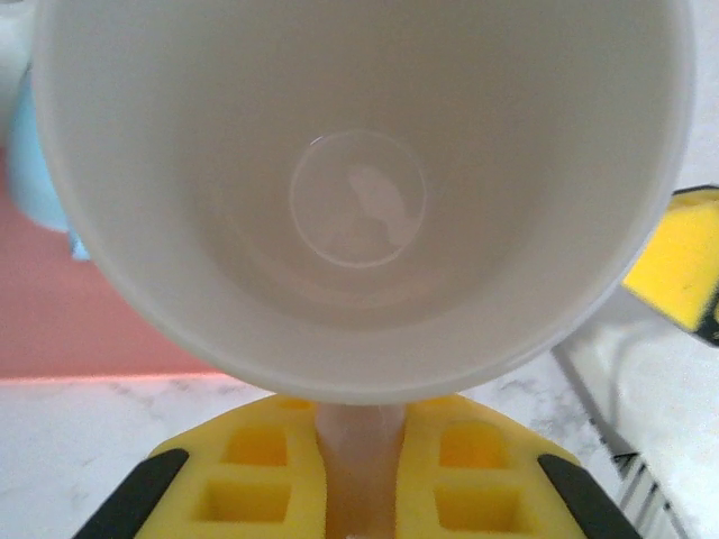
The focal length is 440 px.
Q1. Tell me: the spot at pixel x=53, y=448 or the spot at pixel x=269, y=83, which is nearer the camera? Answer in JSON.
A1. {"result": "spot at pixel x=269, y=83"}

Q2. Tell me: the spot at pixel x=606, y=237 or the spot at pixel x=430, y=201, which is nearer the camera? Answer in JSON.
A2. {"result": "spot at pixel x=606, y=237"}

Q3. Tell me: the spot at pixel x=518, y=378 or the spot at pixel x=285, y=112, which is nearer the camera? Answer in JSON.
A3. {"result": "spot at pixel x=285, y=112"}

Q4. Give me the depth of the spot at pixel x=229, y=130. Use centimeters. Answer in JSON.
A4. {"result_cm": 9.4}

